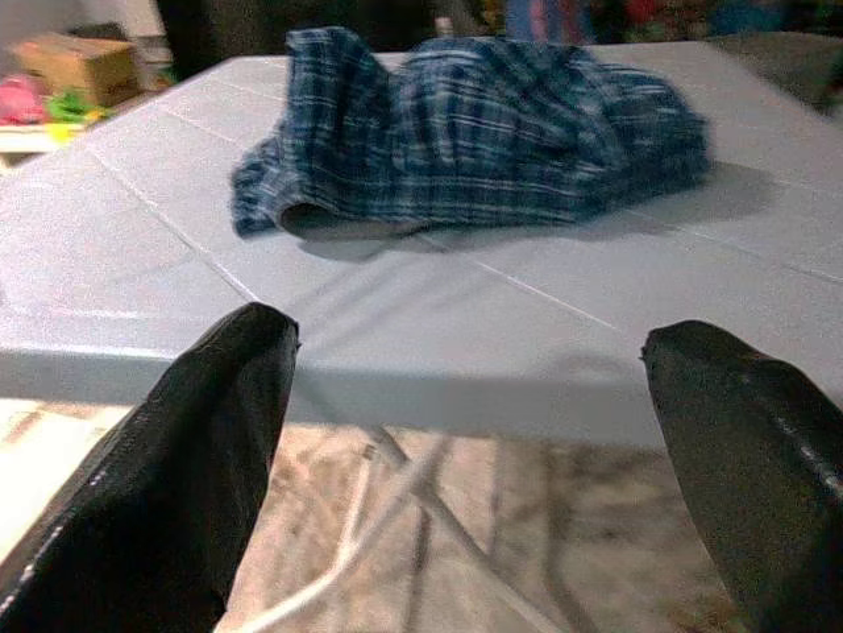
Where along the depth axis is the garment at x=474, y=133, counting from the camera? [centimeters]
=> 29.1 centimeters.
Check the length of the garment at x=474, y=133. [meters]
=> 0.248 meters.
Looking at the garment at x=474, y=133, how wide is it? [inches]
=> 4.2 inches.
